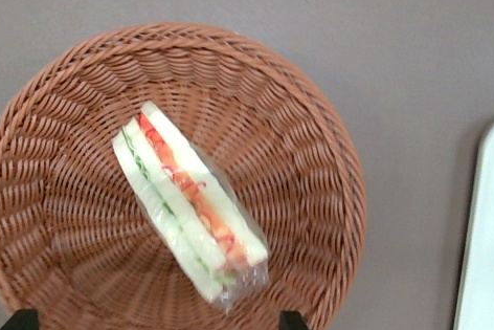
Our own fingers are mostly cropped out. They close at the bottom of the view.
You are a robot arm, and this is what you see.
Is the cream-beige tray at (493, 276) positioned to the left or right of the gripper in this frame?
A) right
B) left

A) right

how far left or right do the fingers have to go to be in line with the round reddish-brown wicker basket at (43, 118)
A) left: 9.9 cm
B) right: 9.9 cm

A) left: 9.9 cm

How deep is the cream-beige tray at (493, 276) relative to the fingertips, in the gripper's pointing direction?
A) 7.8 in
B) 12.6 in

A) 7.8 in

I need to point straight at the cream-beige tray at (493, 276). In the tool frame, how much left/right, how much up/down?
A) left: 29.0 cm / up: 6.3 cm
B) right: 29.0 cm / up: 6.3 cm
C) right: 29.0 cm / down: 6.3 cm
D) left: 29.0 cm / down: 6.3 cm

C) right: 29.0 cm / down: 6.3 cm

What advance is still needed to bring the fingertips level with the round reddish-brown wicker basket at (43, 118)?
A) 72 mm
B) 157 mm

B) 157 mm

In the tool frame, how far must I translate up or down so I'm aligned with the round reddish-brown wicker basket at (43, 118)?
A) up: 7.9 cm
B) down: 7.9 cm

A) up: 7.9 cm

